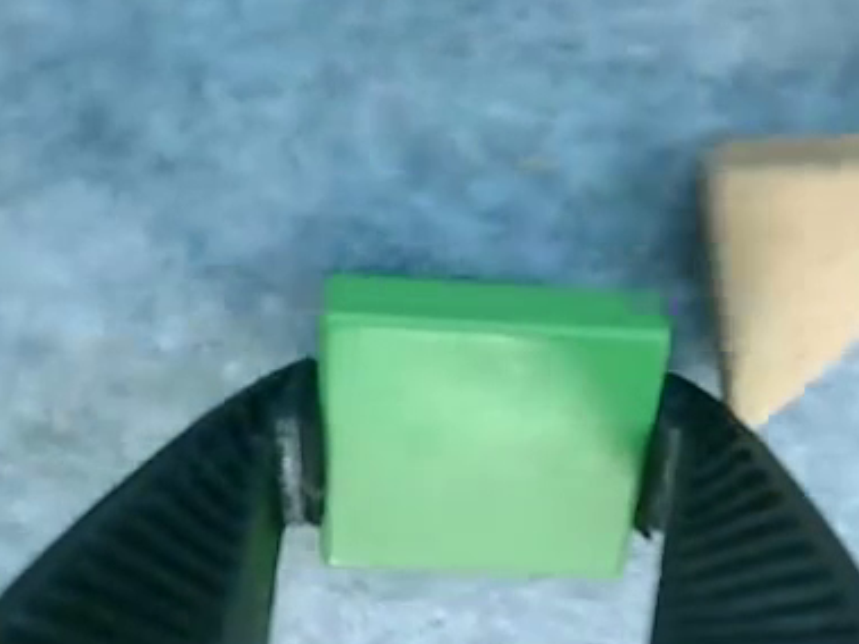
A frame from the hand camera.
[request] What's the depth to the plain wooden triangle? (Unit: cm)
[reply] 10.9 cm.
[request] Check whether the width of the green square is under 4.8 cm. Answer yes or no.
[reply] Yes.
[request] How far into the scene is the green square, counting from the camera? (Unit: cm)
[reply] 11.0 cm.
